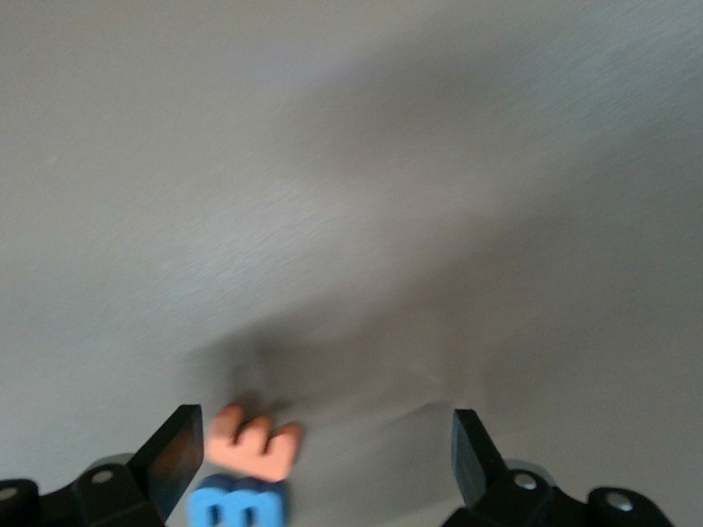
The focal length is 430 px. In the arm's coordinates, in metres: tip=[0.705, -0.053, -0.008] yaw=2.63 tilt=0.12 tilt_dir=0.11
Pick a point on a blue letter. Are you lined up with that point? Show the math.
Blue letter: at (237, 504)
Spot straight below the gripper: (328, 429)
Offset right in the picture ~ -0.035 m
Offset up in the picture ~ -0.029 m
Picture right, in the arm's axes = (cos(yaw), sin(yaw)) = (cos(2.63), sin(2.63)) = (-0.872, 0.490)
Picture up, in the arm's axes = (-sin(yaw), cos(yaw)) = (-0.490, -0.872)
Move = offset right * picture right + offset up * picture up = -0.035 * (-0.872, 0.490) + (-0.029) * (-0.490, -0.872) = (0.045, 0.008) m
Goal = tip + move = (0.705, -0.053) + (0.045, 0.008) = (0.750, -0.045) m
Length of the move = sqrt(0.045**2 + 0.008**2) = 0.046 m
Lined up (within 0.02 m)? 0.046 >= 0.02, so no
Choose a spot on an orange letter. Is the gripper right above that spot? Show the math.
Orange letter: at (254, 441)
Spot straight below the gripper: (328, 429)
Offset right in the picture ~ -0.026 m
Offset up in the picture ~ -0.001 m
Picture right, in the arm's axes = (cos(yaw), sin(yaw)) = (cos(2.63), sin(2.63)) = (-0.872, 0.490)
Picture up, in the arm's axes = (-sin(yaw), cos(yaw)) = (-0.490, -0.872)
Move = offset right * picture right + offset up * picture up = -0.026 * (-0.872, 0.490) + (-0.001) * (-0.490, -0.872) = (0.023, -0.012) m
Goal = tip + move = (0.705, -0.053) + (0.023, -0.012) = (0.728, -0.065) m
Length of the move = sqrt(0.023**2 + (-0.012)**2) = 0.026 m
Lined up (within 0.02 m)? 0.026 >= 0.02, so no
